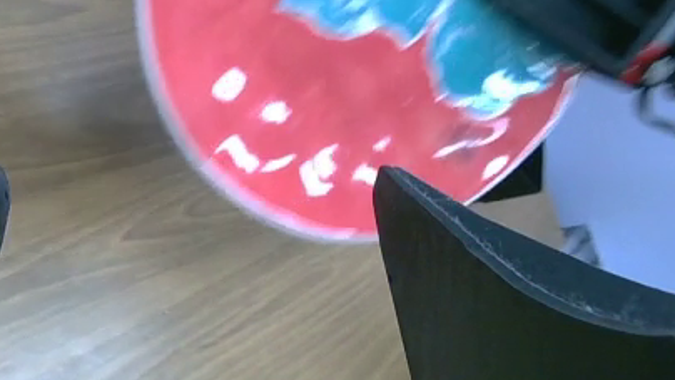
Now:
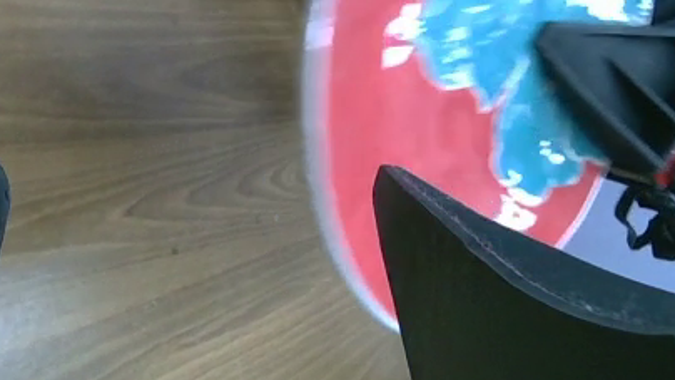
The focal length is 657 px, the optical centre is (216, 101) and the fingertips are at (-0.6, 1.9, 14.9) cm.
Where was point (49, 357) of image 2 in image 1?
[72, 376]
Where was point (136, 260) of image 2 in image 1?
[141, 277]
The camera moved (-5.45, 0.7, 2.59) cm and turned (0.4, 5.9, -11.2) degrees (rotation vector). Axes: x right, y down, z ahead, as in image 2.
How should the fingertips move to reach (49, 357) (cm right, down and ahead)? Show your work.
Match in image 1: (72, 376)
Lens distortion: small
With the camera's turn undone = (72, 376) rotated by (-0.4, -5.9, 11.2) degrees = (-55, 349)
Disparity in x = -55 − 49 = -104 px
Pixels from centre = -55 − 216 = -271 px
Depth = (focal length × move right − pixels from centre × move ahead) / disparity = (657 × (-5.45) − (-271) × 2.59) / (-104) = (-3580.65 − (-701.89)) / (-104) = -2878.76 / (-104) = 27.7 cm
Right of the camera = (x − centre x) × depth / focal length = (49 − 216) × 27.7 / 657 = -7.0 cm
Down from the camera = (y − centre y) × depth / focal length = (357 − 101) × 27.7 / 657 = 10.8 cm
Offset = (right, down, depth) − fingertips = (-7.0, 10.8, 27.7) − (-0.6, 1.9, 14.9) = (-6.4, 8.9, 12.8) cm
If I closed now, would that point be between the fingertips? no
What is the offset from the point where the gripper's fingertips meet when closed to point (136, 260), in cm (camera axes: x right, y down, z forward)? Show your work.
Match in image 1: (141, 277)
Lens distortion: small
With the camera's turn undone = (141, 277) rotated by (-0.4, -5.9, 11.2) degrees = (37, 260)
Disparity in x = 37 − 136 = -99 px
Pixels from centre = 37 − 216 = -179 px
Depth = (focal length × move right − pixels from centre × move ahead) / disparity = (657 × (-5.45) − (-179) × 2.59) / (-99) = (-3580.65 − (-463.61)) / (-99) = -3117.04 / (-99) = 31.5 cm
Right of the camera = (x − centre x) × depth / focal length = (136 − 216) × 31.5 / 657 = -3.8 cm
Down from the camera = (y − centre y) × depth / focal length = (260 − 101) × 31.5 / 657 = 7.6 cm
Offset = (right, down, depth) − fingertips = (-3.8, 7.6, 31.5) − (-0.6, 1.9, 14.9) = (-3.2, 5.7, 16.6) cm
If I closed now, would that point be between the fingertips? no
